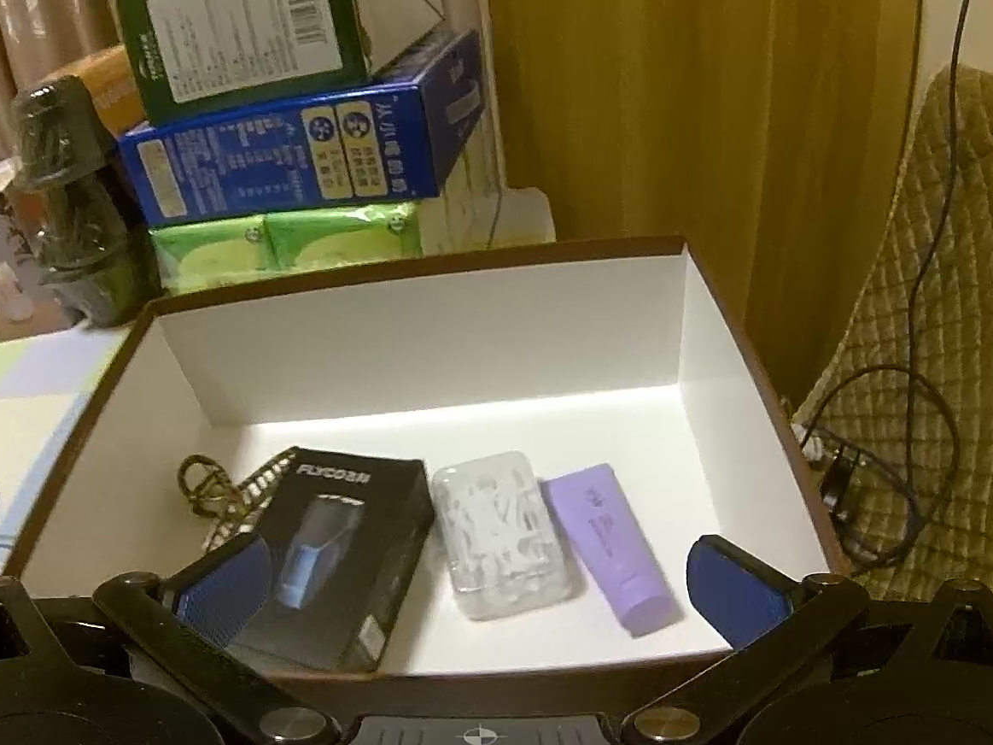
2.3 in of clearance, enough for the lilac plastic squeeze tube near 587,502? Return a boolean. True
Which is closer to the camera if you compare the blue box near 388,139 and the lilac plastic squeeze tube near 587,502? lilac plastic squeeze tube
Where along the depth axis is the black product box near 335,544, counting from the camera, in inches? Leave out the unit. 12.0
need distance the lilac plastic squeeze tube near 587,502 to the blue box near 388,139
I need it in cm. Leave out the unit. 28.5
